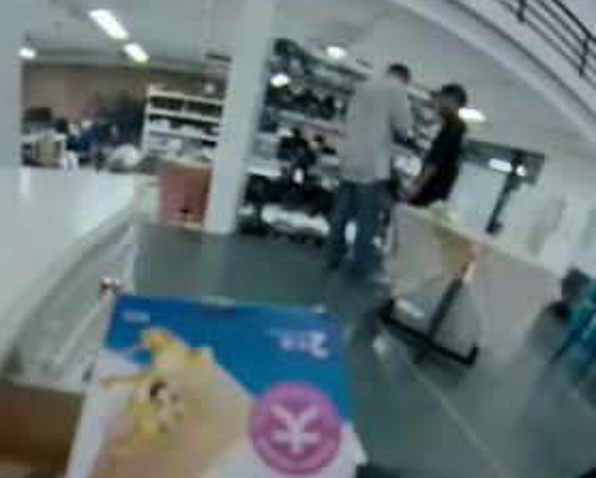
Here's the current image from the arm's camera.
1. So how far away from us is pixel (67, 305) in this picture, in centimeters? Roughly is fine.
around 26cm
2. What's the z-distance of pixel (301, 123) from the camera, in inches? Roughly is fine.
around 112in
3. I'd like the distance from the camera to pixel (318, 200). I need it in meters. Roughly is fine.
around 2.99m
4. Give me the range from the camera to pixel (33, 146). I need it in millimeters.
around 3154mm
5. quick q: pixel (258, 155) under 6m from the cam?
yep
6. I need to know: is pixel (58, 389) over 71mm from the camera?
yep
